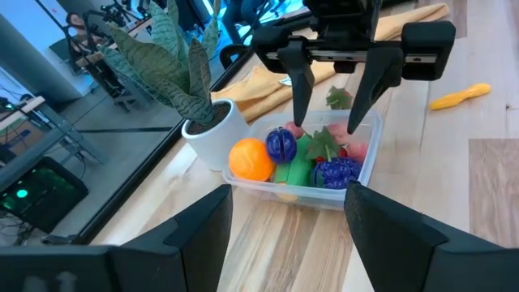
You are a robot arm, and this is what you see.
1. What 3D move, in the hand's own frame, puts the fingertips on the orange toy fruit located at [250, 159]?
2.3 centimeters to the left; 5.7 centimeters down; 17.8 centimeters forward
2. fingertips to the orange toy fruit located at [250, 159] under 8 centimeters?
no
